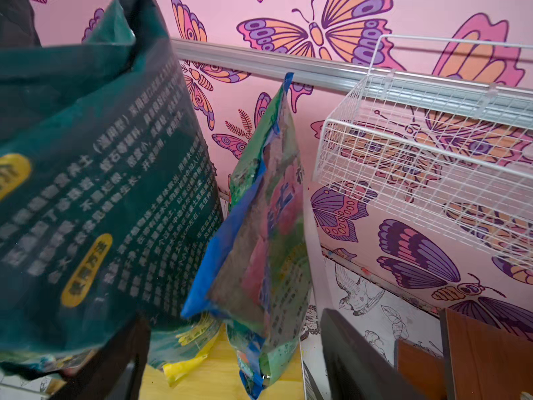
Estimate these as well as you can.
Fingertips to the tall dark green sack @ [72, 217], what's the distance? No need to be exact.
8 cm.
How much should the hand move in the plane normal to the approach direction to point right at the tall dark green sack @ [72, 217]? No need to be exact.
7 cm left and 4 cm up.
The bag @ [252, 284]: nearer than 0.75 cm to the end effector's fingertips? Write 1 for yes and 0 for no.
0
